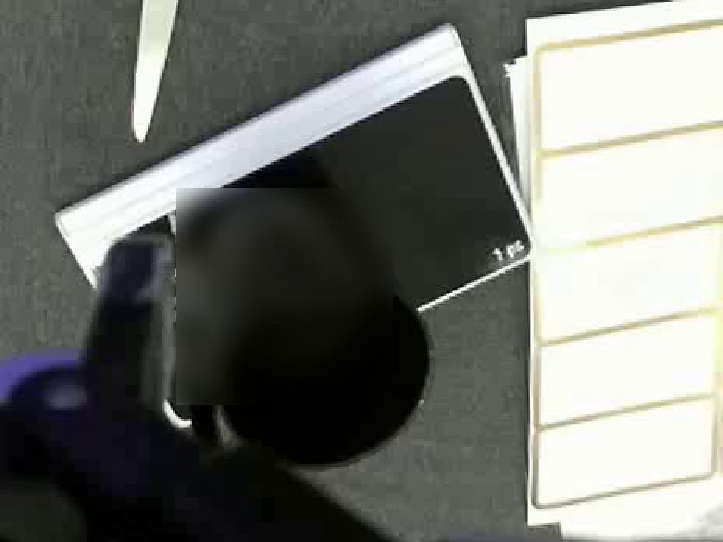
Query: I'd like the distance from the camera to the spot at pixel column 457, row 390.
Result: Estimated at 59.8cm.
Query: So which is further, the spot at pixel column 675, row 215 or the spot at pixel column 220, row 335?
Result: The spot at pixel column 675, row 215 is more distant.
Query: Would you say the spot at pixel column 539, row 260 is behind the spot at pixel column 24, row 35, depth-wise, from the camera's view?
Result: Yes.
